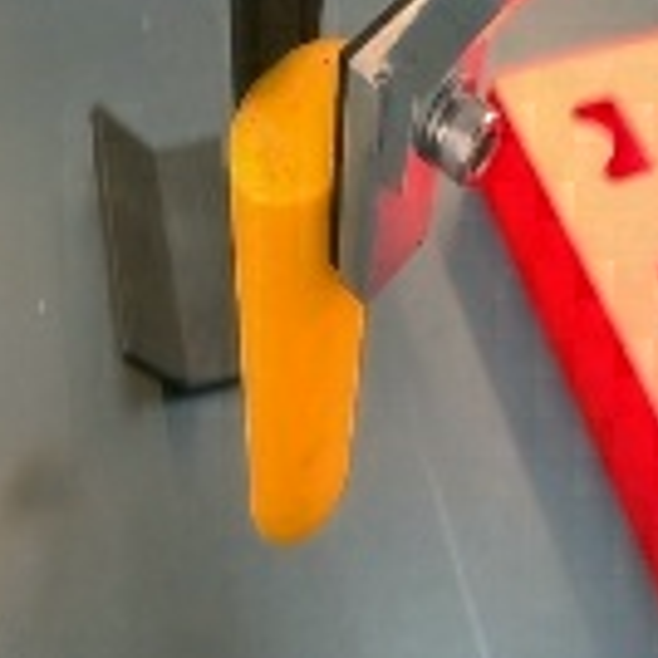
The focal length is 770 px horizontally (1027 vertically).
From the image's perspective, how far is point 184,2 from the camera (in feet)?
1.59

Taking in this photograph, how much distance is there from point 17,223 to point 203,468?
151 mm

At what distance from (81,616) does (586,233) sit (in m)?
0.25

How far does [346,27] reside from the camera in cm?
48.4

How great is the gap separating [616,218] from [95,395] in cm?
24.8

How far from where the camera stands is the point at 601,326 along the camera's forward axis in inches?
13.40

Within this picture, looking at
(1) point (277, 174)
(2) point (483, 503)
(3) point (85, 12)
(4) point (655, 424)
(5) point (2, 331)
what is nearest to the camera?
(1) point (277, 174)

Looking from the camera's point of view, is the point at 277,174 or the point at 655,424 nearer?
the point at 277,174

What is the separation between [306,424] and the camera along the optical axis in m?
0.18

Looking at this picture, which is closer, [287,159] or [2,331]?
[287,159]

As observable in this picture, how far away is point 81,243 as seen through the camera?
39.5 cm

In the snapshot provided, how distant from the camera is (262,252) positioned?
0.15 m

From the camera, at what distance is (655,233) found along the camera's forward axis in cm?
35.4

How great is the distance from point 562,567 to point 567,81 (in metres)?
0.18

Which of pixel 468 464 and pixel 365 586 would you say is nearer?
pixel 365 586

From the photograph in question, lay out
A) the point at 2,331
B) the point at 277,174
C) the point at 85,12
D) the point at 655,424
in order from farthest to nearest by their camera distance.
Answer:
the point at 85,12
the point at 2,331
the point at 655,424
the point at 277,174

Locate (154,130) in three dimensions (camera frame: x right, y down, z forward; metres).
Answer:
(-0.100, -0.085, 0.434)

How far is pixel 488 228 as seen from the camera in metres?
0.42

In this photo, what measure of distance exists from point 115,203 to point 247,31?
23.3 cm

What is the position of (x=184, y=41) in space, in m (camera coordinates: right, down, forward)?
(-0.090, -0.133, 0.469)

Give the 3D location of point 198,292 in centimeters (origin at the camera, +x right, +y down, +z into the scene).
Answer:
(-6.5, -1.4, 37.8)

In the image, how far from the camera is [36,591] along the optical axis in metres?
0.31

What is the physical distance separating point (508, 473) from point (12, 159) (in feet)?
0.96
